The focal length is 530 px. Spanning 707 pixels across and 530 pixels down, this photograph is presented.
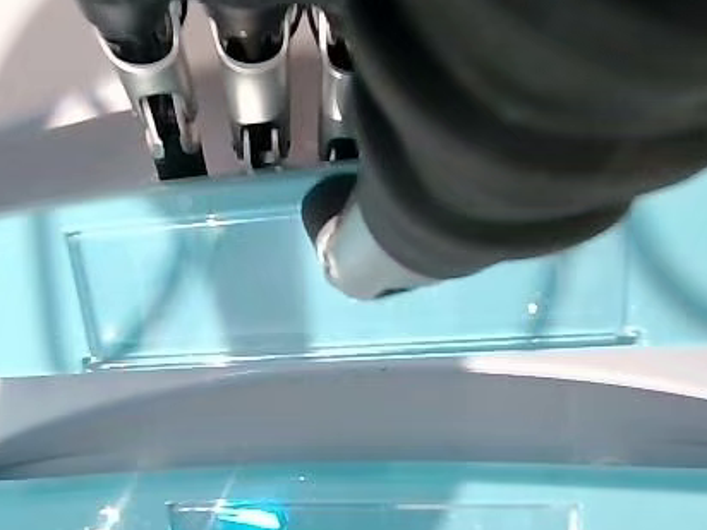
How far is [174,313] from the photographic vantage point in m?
0.08

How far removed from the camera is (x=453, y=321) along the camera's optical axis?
0.08 meters

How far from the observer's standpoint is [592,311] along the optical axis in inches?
3.31

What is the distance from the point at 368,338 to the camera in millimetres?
83

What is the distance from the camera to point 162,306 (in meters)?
0.08

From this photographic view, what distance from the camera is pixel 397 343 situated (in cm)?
8.3

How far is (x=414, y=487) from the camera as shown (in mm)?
92

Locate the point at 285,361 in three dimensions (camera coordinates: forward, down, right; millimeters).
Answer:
(83, 15, -11)

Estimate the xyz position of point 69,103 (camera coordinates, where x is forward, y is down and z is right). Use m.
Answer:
(0.157, -0.048, -0.086)

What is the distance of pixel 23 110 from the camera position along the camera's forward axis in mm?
157

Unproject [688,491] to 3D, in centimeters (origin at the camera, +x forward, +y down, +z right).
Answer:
(9.3, 3.8, 5.6)

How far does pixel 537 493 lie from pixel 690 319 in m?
0.04

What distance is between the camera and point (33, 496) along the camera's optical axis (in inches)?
3.61
